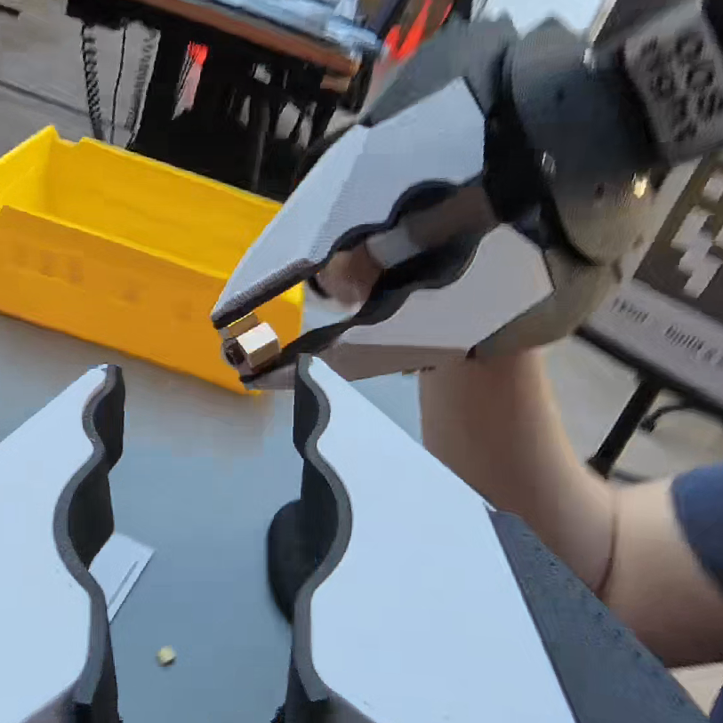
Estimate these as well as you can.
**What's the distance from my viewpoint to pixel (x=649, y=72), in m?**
Somewhere near 0.249 metres.

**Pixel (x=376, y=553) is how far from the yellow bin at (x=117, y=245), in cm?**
It's about 51.2 centimetres.

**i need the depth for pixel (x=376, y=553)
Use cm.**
About 8.8 centimetres.

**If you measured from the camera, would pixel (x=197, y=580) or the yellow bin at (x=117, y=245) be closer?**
Pixel (x=197, y=580) is nearer the lens.

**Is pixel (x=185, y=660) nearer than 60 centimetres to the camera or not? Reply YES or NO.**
YES

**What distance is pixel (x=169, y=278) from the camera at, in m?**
Pixel (x=169, y=278) sits about 0.563 metres away.

